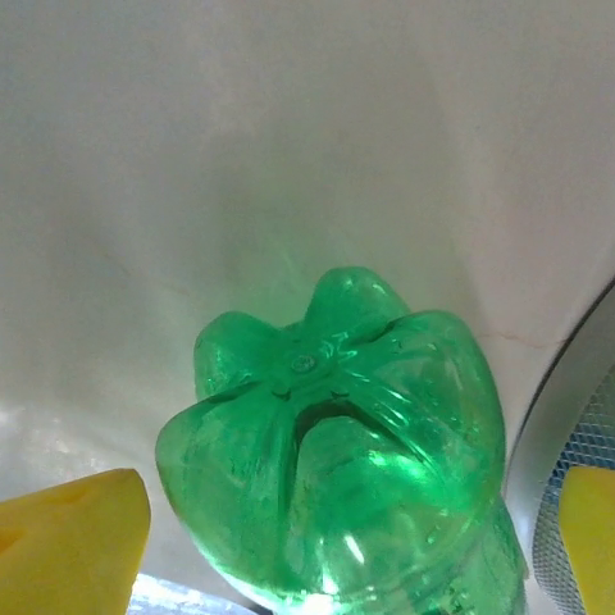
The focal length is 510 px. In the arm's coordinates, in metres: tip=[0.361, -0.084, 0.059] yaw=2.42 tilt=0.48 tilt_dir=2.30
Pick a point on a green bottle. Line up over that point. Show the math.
Green bottle: pixel (331, 470)
Spot straight below the gripper: (352, 494)
Error right in the image ≈ -0.005 m
Error up in the image ≈ 0.012 m
Image right, in the arm's axes = (cos(yaw), sin(yaw)) = (cos(2.42), sin(2.42)) = (-0.751, 0.661)
Image up, in the arm's axes = (-sin(yaw), cos(yaw)) = (-0.661, -0.751)
Move = error right × image right + error up × image up = -0.005 × (-0.751, 0.661) + 0.012 × (-0.661, -0.751) = (-0.004, -0.012) m
Target = tip + move = (0.361, -0.084) + (-0.004, -0.012) = (0.357, -0.096) m
Distance to move = √((-0.004)² + (-0.012)²) = 0.013 m
Already lined up (within 0.02 m)? 0.013 < 0.02, so yes
